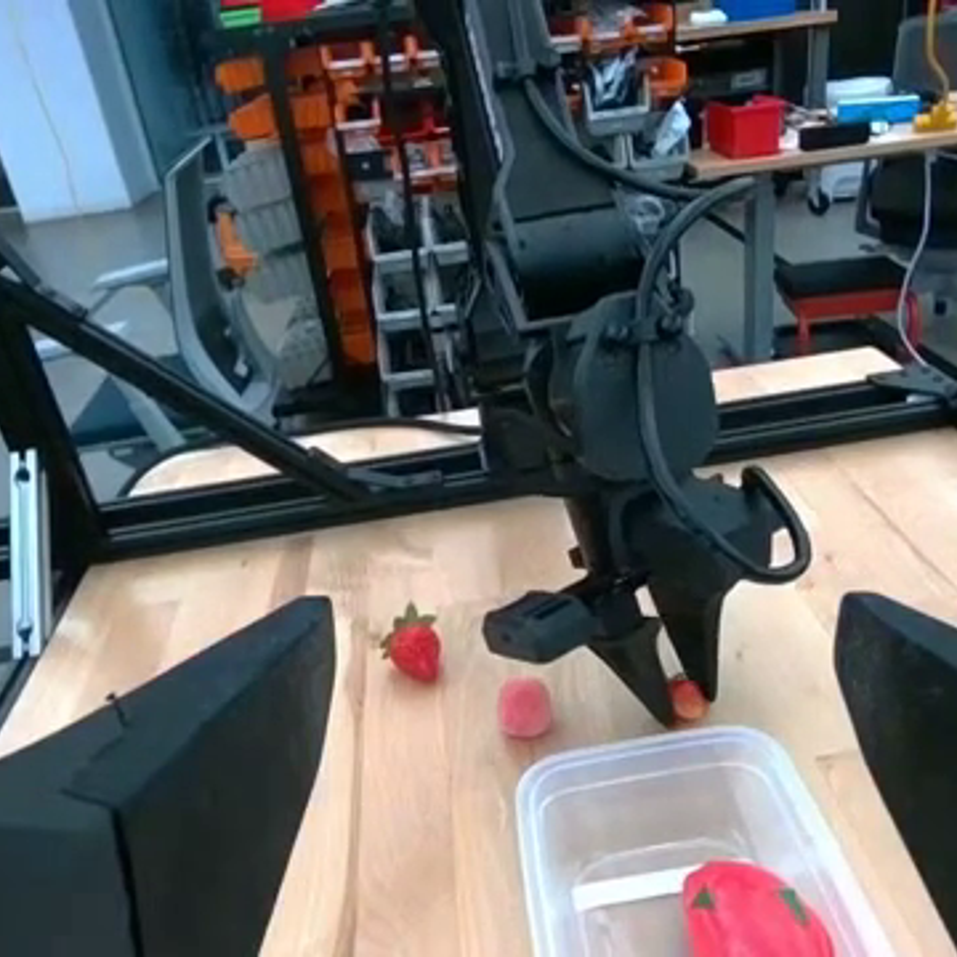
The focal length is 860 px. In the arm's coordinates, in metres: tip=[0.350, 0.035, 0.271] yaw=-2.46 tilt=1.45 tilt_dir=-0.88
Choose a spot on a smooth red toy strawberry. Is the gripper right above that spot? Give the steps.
Smooth red toy strawberry: pixel (410, 647)
Where the gripper would land: below the image
Error right in the image ≈ -0.100 m
Error up in the image ≈ 0.323 m
Image right, in the arm's axes = (cos(yaw), sin(yaw)) = (cos(-2.46), sin(-2.46)) = (-0.777, -0.630)
Image up, in the arm's axes = (-sin(yaw), cos(yaw)) = (0.630, -0.777)
Move = error right × image right + error up × image up = -0.100 × (-0.777, -0.630) + 0.323 × (0.630, -0.777) = (0.281, -0.188) m
Goal = tip + move = (0.350, 0.035) + (0.281, -0.188) = (0.631, -0.153) m
Length of the move = √(0.281² + (-0.188)²) = 0.338 m
Lined up (within 0.02 m)? 0.338 ≥ 0.02, so no
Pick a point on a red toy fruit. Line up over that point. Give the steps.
Red toy fruit: pixel (753, 918)
Where the gripper would land: below the image
Error right in the image ≈ 0.050 m
Error up in the image ≈ 0.118 m
Image right, in the arm's axes = (cos(yaw), sin(yaw)) = (cos(-2.46), sin(-2.46)) = (-0.777, -0.630)
Image up, in the arm's axes = (-sin(yaw), cos(yaw)) = (0.630, -0.777)
Move = error right × image right + error up × image up = 0.050 × (-0.777, -0.630) + 0.118 × (0.630, -0.777) = (0.035, -0.123) m
Goal = tip + move = (0.350, 0.035) + (0.035, -0.123) = (0.385, -0.088) m
Length of the move = √(0.035² + (-0.123)²) = 0.128 m
Lined up to begin with (within 0.02 m)? 0.128 ≥ 0.02, so no
